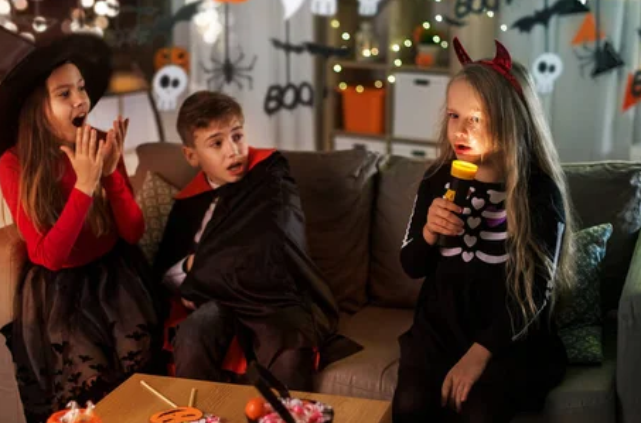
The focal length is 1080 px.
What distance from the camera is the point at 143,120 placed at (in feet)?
16.5

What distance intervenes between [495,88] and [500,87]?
1 cm

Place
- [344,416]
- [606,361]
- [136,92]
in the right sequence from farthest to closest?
1. [136,92]
2. [606,361]
3. [344,416]

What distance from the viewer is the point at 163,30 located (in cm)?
508

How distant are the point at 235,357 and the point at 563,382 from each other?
772 mm

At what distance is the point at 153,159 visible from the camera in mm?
3100

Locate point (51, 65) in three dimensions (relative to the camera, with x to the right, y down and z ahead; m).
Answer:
(-0.65, -0.35, 2.60)

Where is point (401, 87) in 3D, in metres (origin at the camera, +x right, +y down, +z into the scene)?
(0.40, -0.62, 5.41)

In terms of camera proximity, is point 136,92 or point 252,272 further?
point 136,92

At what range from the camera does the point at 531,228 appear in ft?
7.86

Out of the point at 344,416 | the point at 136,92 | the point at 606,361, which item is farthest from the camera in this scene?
the point at 136,92

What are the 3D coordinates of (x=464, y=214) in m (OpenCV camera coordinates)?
(0.32, 0.01, 2.43)

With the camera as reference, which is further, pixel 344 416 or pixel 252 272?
pixel 252 272

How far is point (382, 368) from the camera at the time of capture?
99.8 inches

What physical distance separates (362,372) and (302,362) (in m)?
0.15

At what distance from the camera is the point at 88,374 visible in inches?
101

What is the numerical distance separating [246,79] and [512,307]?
3219 millimetres

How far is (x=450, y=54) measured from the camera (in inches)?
206

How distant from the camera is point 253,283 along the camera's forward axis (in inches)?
104

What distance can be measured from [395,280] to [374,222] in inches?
6.7

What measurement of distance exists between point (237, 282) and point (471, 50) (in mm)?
2939

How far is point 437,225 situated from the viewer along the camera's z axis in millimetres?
2378

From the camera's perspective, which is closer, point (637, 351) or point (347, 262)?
point (637, 351)
